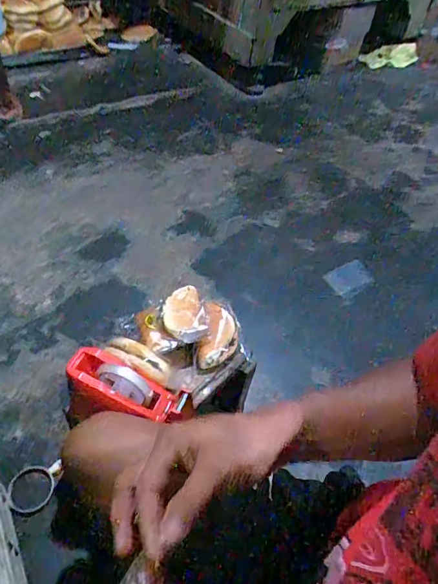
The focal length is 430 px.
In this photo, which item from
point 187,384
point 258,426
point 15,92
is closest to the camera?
point 258,426

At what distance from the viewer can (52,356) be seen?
1038 mm

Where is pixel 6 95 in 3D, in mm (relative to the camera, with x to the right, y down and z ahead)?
(-922, -855, 1872)

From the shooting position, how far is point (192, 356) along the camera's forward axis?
76.9 cm

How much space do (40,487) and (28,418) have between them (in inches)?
6.65

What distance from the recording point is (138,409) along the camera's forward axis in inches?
25.66

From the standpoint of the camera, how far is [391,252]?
2.416ft

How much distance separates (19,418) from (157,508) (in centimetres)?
75.4

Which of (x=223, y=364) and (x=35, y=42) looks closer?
(x=223, y=364)

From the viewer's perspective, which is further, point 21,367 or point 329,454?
point 21,367

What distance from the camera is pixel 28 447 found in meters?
0.893

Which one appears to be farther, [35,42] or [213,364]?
[35,42]

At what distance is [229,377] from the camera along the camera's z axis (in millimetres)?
776

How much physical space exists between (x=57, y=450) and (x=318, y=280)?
0.655 meters

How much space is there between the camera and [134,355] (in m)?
0.697

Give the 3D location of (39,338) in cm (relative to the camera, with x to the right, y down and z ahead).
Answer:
(-43.6, 11.4, 104.9)

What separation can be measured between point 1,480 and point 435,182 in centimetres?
88.8

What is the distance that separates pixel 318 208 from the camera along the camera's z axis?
2.588 ft

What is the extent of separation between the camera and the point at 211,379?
0.770m

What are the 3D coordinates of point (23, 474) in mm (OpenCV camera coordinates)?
(-381, 356, 840)

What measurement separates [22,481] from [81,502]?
121mm

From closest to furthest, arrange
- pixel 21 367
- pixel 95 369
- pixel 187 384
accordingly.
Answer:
pixel 95 369, pixel 187 384, pixel 21 367

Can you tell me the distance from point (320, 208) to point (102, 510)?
0.701m
